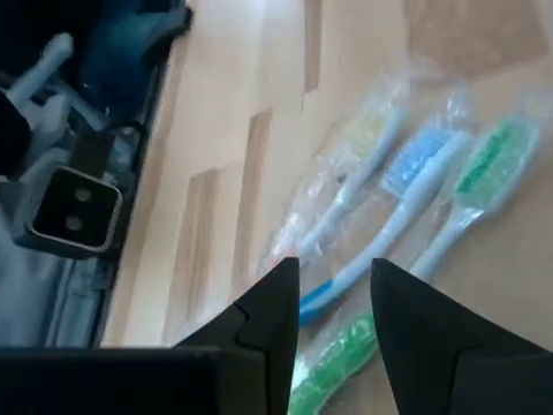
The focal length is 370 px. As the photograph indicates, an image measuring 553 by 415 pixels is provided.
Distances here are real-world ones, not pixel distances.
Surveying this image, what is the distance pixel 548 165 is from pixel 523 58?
1.63 inches

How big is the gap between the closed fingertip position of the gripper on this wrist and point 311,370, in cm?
3.8

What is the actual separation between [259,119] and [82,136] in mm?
126

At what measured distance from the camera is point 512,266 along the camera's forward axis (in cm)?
10.2

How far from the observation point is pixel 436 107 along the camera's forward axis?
0.135 m

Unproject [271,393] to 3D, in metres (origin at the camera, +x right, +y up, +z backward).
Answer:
(-0.001, -0.031, -0.063)

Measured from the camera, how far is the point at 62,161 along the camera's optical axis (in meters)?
0.235

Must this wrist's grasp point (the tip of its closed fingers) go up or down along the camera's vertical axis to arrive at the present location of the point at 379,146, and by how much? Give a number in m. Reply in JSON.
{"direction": "up", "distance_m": 0.042}

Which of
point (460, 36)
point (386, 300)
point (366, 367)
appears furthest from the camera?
point (460, 36)

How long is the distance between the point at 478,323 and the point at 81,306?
1.939ft

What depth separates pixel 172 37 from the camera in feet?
0.990

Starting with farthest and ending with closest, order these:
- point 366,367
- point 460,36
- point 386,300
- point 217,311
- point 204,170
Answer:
point 204,170 > point 217,311 > point 460,36 > point 366,367 > point 386,300

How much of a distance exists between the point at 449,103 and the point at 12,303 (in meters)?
0.603

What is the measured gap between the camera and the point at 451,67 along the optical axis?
0.137 m

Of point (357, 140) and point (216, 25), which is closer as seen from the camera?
point (357, 140)

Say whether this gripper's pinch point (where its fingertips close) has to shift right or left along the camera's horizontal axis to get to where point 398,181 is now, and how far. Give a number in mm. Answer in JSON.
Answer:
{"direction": "right", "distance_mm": 25}

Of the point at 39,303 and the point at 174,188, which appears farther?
the point at 39,303

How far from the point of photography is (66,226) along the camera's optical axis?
21.4 cm

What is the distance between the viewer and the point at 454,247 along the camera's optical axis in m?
0.114

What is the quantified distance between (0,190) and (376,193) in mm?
675

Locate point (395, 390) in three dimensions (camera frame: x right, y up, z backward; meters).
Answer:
(0.027, -0.042, -0.083)

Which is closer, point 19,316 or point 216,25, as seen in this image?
point 216,25

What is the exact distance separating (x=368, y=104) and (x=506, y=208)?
7.2cm

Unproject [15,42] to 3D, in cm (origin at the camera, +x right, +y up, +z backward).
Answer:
(-60.8, 38.7, -90.7)

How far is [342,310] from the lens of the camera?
127mm

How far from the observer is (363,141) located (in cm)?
15.0

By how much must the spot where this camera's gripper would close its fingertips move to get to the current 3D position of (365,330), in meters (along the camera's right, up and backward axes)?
(0.011, -0.020, -0.007)
